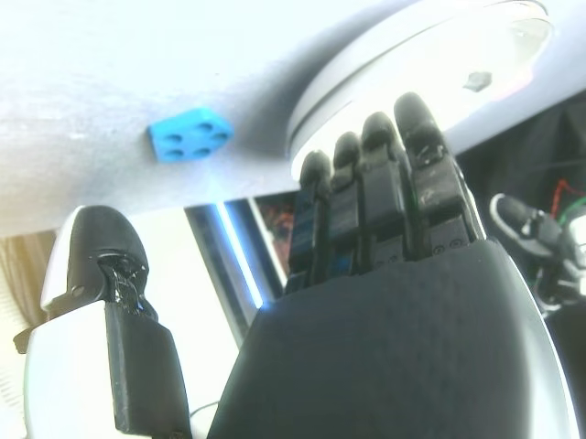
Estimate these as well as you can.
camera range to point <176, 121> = 17.2 cm
